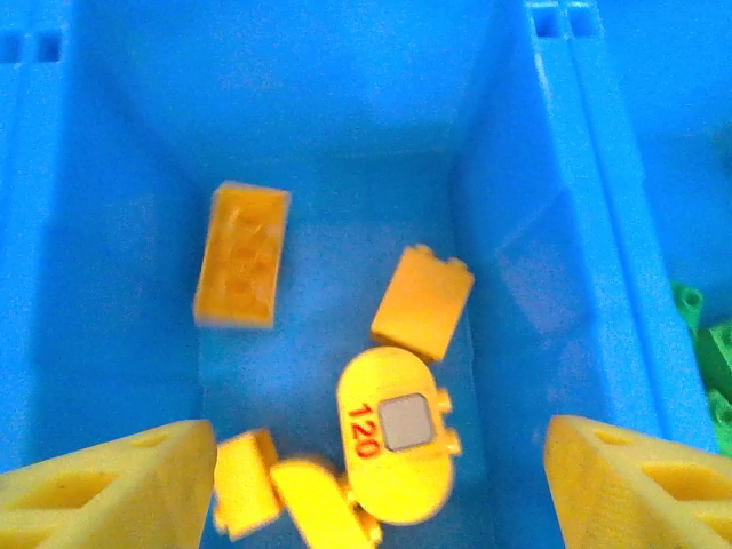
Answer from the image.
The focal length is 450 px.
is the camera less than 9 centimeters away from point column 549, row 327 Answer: no
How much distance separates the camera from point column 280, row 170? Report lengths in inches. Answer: It's roughly 8.9 inches from the lens.
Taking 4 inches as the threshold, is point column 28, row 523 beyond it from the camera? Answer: no
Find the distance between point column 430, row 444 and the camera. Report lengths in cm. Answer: About 16.4 centimeters.
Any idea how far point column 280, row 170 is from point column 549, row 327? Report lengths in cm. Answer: Looks like 15.3 centimeters.
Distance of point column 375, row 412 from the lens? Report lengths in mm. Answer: Somewhere near 166 millimeters.
